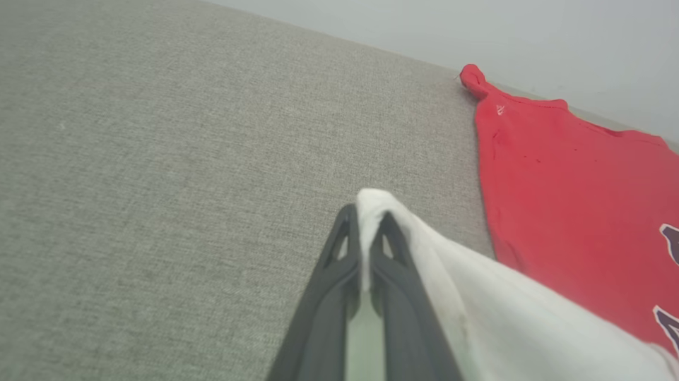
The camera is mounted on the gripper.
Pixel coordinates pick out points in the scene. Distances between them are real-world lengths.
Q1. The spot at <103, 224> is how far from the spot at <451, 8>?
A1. ~51.7 cm.

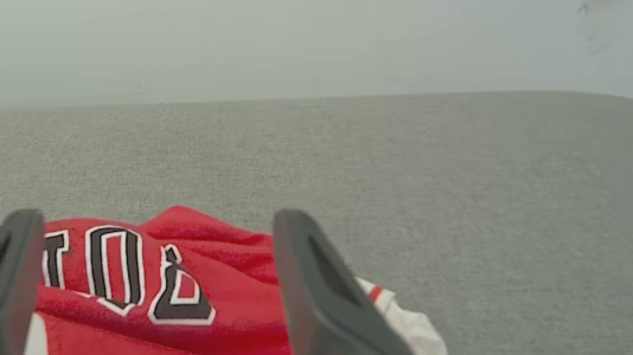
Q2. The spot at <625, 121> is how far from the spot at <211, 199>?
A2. ~32.8 cm.

